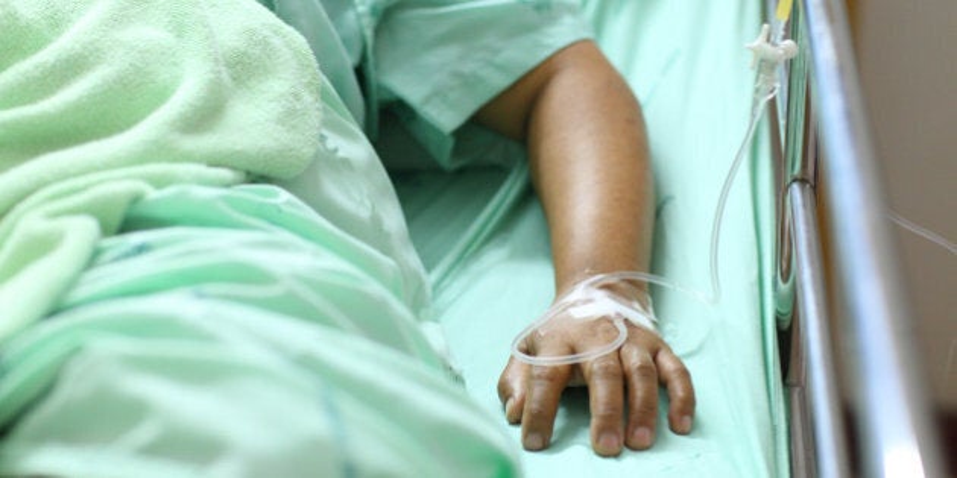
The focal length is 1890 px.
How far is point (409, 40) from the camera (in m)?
1.335
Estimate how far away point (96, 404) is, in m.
0.724
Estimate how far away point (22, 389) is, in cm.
74.4
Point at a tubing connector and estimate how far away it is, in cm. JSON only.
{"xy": [769, 59], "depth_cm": 116.6}
